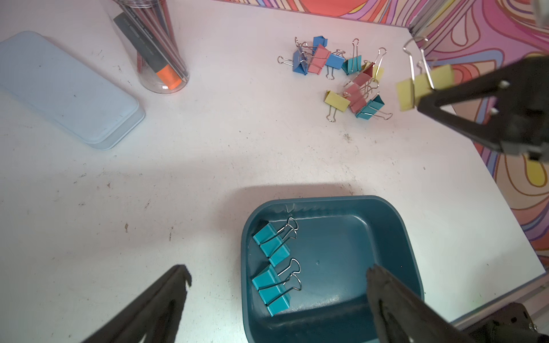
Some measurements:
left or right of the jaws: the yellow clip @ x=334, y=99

Right.

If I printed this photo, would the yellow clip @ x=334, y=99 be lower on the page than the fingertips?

No.

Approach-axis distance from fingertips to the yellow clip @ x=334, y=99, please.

Roughly 374 millimetres.

